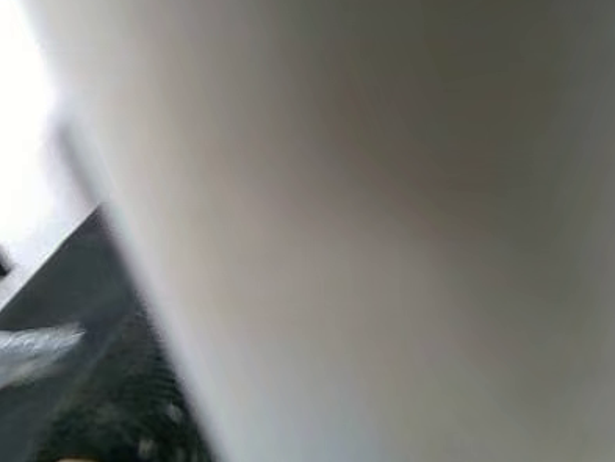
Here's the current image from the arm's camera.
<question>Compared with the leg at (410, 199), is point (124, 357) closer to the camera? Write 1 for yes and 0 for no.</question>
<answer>0</answer>
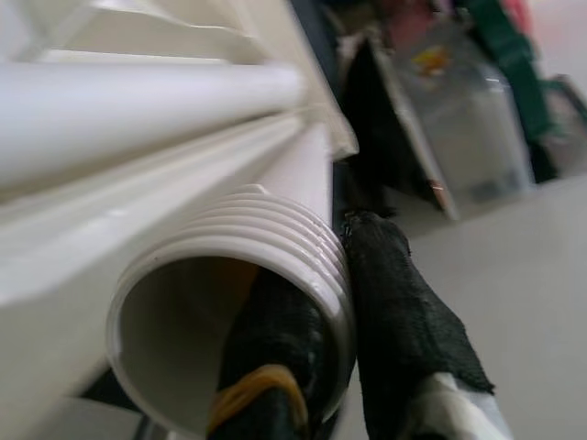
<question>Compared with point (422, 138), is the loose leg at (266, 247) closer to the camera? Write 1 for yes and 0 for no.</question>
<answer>1</answer>
